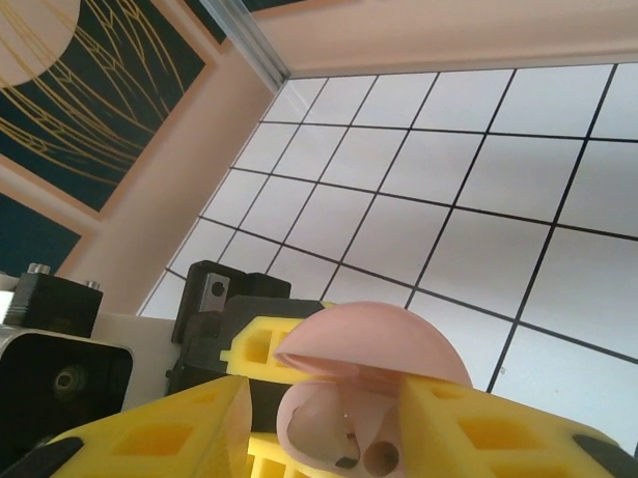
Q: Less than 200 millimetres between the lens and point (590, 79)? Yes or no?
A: no
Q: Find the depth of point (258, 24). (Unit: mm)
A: 717 millimetres
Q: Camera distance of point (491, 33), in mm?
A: 509 millimetres
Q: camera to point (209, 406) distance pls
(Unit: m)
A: 0.074 metres
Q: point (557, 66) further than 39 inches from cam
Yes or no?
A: no
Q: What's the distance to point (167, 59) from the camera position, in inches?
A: 25.7 inches
